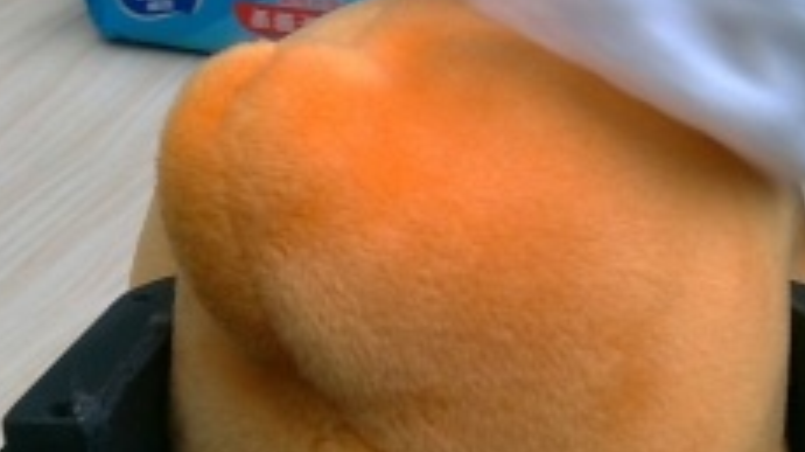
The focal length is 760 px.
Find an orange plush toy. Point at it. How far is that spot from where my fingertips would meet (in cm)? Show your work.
Where the fingertips would meet: pixel (470, 320), depth ≈ 11.4 cm
Orange plush toy: pixel (470, 359), depth ≈ 6.3 cm
Ahead = object depth - fingertip depth = 6.3 - 11.4 = -5.1 cm
Right of the fingertips ≈ -0.4 cm
Down from the fingertips ≈ 0.0 cm
Distance = √(ahead² + right² + down²) = √((-5.1)² + (-0.4)² + 0.0²) = 5.1 cm
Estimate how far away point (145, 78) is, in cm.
31.0
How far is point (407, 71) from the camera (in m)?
0.068
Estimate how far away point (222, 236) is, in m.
0.064
